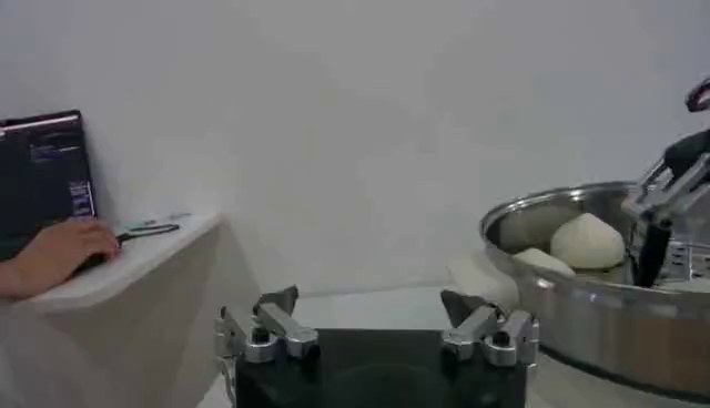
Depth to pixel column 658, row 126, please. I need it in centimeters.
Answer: 63.0 cm.
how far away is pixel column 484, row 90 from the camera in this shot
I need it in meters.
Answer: 0.655 m.
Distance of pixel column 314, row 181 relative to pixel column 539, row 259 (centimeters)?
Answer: 48.4 cm.
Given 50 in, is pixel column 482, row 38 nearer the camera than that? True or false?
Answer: True.
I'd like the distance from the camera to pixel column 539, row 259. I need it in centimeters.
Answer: 34.7 cm.
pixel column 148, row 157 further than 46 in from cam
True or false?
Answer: False.
